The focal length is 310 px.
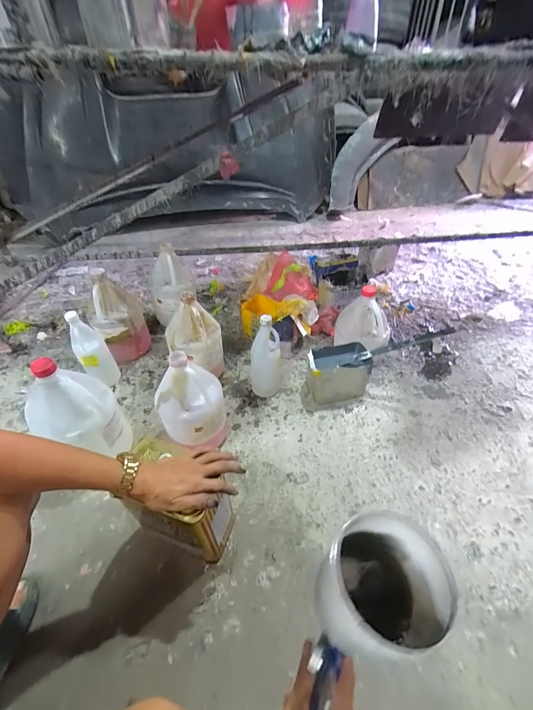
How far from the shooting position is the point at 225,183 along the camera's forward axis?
1675 millimetres

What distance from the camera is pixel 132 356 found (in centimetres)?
103.1

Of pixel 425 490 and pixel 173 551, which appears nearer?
pixel 173 551

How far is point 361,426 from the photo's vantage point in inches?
33.59

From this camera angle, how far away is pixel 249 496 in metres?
0.726

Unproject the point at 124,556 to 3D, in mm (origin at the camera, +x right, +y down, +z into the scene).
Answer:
(-290, 412, 639)

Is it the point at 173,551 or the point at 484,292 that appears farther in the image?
the point at 484,292

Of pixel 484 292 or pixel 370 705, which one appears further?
pixel 484 292

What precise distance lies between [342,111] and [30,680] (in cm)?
207.2

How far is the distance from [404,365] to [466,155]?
5.194ft

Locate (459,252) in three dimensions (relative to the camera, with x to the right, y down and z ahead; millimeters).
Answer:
(927, -491, 1502)

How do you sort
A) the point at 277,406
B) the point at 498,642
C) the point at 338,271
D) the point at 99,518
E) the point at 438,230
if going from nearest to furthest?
the point at 498,642
the point at 99,518
the point at 277,406
the point at 338,271
the point at 438,230

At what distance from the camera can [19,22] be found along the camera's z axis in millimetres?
589

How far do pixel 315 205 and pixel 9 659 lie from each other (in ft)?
6.578

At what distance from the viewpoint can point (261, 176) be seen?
5.297ft

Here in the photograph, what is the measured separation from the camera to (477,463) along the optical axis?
77.4 centimetres

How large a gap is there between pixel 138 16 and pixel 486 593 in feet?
4.167

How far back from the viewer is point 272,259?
3.950 ft

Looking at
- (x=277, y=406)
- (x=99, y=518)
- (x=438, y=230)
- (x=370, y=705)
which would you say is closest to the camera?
(x=370, y=705)

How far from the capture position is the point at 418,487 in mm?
735

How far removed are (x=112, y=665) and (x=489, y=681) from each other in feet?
2.047

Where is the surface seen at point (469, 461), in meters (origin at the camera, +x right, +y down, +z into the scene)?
(0.505, 0.265, 0.779)

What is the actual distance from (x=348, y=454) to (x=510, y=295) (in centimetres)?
103.5
